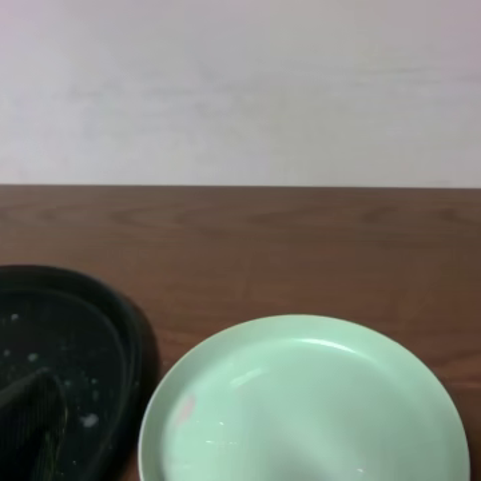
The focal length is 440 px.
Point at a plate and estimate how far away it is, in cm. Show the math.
Pixel: (298, 400)
Opposite edges: (151, 398), (449, 398)
Size in the image = 449 - 151 = 298 px
True size ≈ 18.9 cm
Distance from the camera = focal length * true size / size in the image = 440 * 18.9 / 298 = 27.9 cm
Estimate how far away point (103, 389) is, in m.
0.321
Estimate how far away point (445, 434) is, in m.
0.255
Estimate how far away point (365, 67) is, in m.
0.538
